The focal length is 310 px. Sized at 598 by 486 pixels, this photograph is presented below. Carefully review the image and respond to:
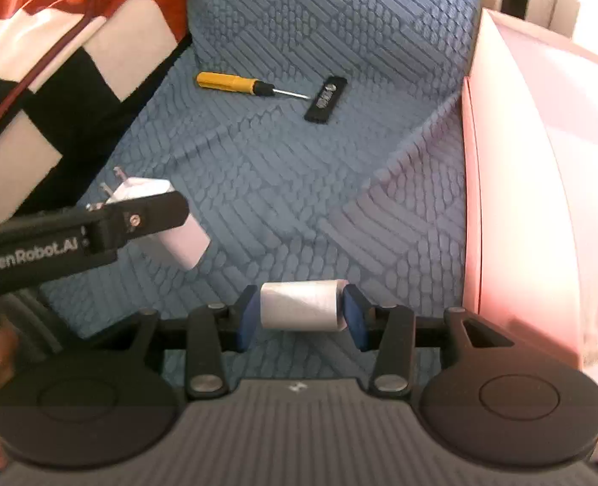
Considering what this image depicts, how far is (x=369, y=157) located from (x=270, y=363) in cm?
19.3

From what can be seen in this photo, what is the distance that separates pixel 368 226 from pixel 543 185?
0.458ft

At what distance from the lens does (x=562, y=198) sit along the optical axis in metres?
0.091

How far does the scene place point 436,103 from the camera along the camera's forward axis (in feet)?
1.010

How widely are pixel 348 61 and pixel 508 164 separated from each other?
0.791 feet

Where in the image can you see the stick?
(326, 99)

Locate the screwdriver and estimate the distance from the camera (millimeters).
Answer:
(239,83), 337 millimeters

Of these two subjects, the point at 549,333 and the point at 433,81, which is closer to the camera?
the point at 549,333

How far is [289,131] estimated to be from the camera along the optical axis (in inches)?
11.86

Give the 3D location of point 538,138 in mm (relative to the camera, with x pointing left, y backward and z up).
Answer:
(-119, -116, 49)

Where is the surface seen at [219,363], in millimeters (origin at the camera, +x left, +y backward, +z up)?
(18, -66, -28)

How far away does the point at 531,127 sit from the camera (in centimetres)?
12.5

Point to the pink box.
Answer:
(519, 192)

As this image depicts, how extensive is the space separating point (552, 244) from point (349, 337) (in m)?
0.133

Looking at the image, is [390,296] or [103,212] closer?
[103,212]

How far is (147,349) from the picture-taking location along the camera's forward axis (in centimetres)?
6.9

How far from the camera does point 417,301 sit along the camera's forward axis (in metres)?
0.204

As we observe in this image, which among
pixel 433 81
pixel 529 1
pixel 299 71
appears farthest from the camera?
pixel 299 71

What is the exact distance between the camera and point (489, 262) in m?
0.169

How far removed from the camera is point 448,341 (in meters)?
0.076
